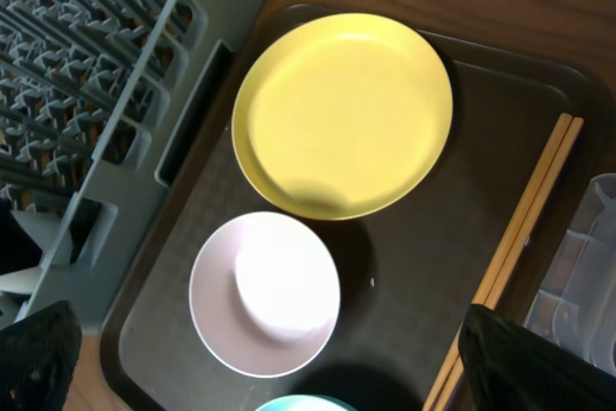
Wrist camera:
Is the yellow plate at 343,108 to the gripper's left or to its right?
=> right
Forward distance along the approach axis, fingertips to the brown tray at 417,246?
=> around 184 millimetres
What's the horizontal offset of the brown tray from the tool tip in this view?
=> 117 millimetres to the right
Tell me the sideways offset of the chopstick at 567,127 relative to the end effector.
=> 218 millimetres to the right
Along the approach direction, how far is the bowl at 264,282 past the fingertips?
=> around 198 millimetres
